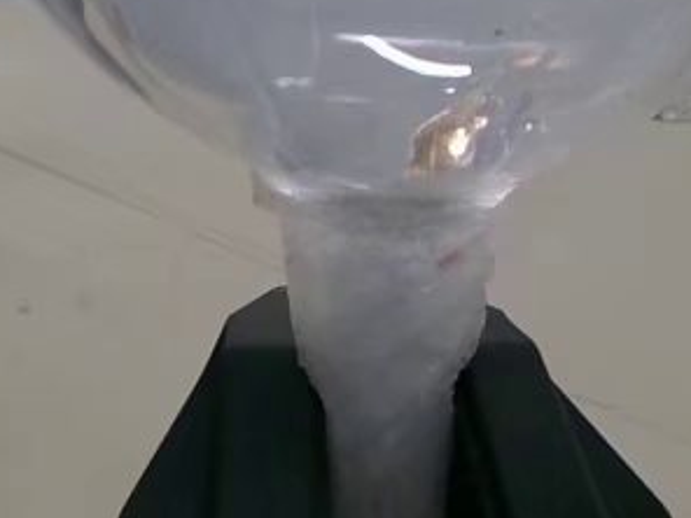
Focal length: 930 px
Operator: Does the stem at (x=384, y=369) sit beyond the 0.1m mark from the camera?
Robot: No
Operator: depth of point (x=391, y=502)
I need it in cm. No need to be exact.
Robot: I'd say 7cm.
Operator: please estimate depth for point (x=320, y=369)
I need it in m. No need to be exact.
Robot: About 0.07m from the camera.
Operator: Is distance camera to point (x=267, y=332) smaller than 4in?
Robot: Yes
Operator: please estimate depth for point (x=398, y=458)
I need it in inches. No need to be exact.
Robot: Approximately 3in.
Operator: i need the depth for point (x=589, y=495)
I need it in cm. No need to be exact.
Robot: Approximately 7cm.
